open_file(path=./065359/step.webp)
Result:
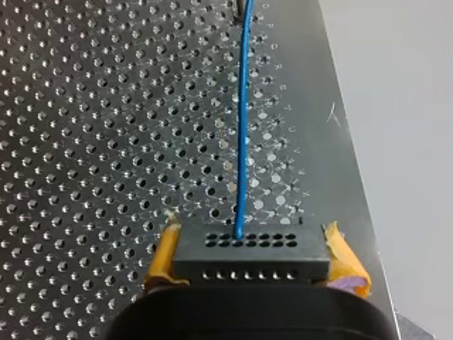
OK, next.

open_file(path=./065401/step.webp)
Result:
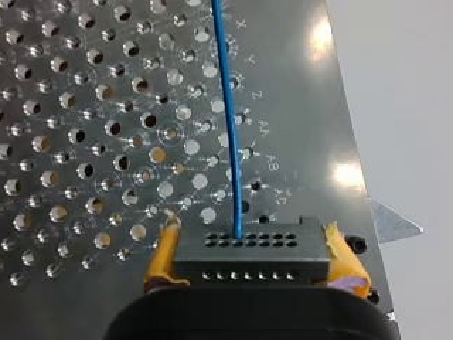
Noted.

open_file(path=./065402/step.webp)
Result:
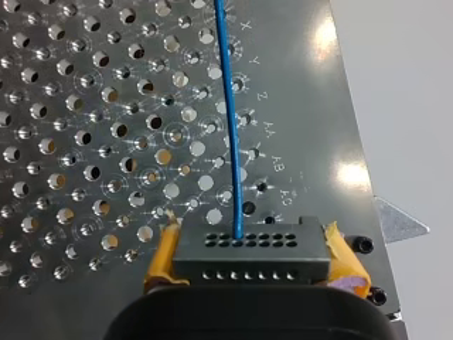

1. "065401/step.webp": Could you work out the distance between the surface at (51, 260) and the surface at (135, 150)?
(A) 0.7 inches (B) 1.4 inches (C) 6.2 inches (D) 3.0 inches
(D)
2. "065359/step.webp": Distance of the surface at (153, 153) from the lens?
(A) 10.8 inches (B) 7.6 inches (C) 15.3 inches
(C)
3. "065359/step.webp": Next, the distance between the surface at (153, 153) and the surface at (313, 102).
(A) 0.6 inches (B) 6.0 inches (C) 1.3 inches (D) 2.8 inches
(B)
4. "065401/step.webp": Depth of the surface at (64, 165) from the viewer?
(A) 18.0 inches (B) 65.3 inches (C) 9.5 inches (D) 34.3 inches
(C)
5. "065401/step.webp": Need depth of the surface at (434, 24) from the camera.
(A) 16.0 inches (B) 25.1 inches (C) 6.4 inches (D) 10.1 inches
(D)
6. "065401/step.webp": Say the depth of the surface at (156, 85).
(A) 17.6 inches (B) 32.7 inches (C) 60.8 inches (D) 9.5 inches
(D)
